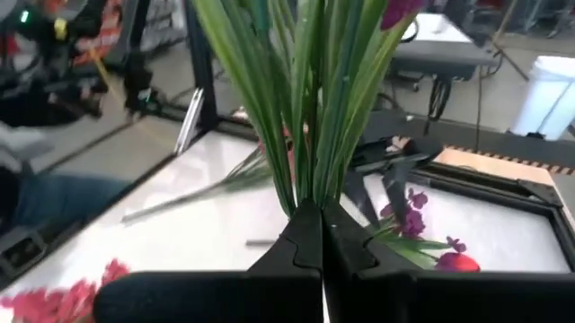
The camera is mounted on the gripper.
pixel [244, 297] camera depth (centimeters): 3.4
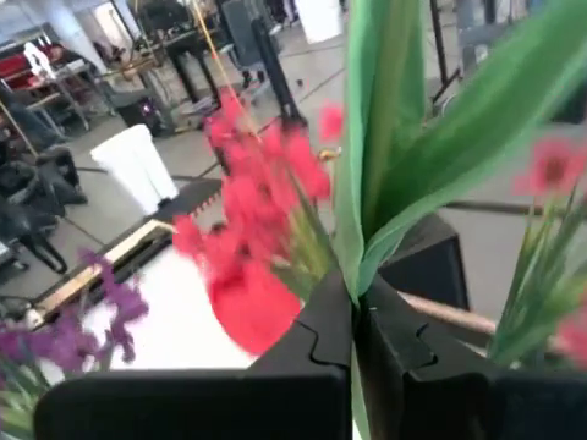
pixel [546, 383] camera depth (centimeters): 3.3
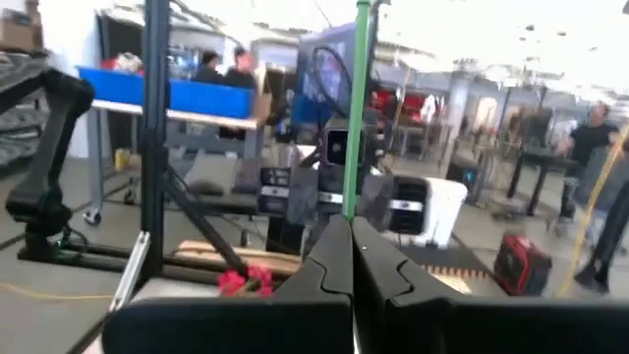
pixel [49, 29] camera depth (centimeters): 317.2
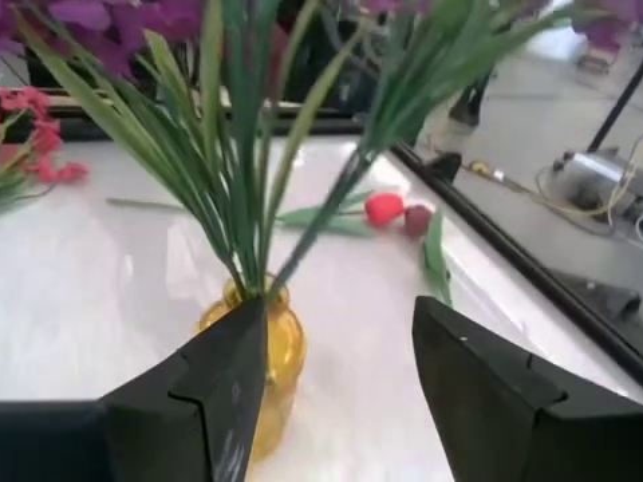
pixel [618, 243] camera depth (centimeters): 238.1
